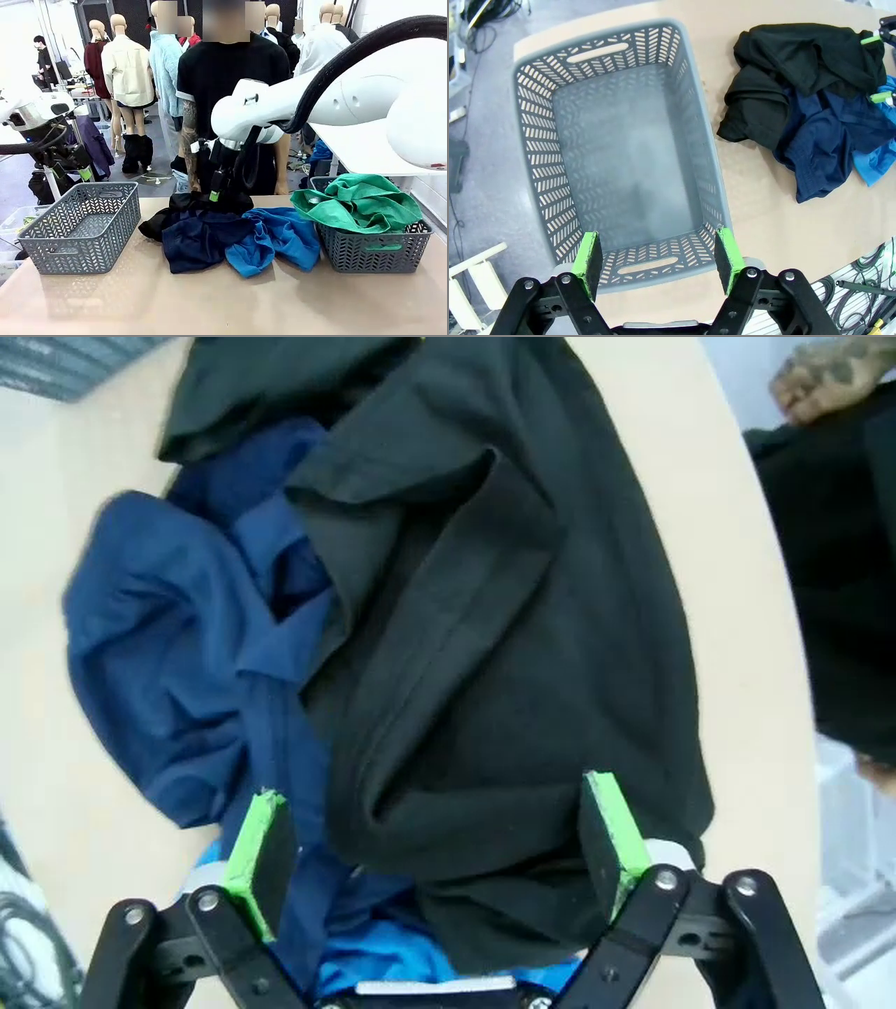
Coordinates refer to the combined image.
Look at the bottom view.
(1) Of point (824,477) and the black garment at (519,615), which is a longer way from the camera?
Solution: point (824,477)
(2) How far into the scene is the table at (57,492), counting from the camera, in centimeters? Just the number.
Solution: 25.7
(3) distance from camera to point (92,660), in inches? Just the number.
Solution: 8.1
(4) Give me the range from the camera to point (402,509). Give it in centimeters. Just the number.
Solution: 15.9
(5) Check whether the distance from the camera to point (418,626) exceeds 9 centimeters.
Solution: yes
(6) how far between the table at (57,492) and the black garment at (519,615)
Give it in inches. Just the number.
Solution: 12.8
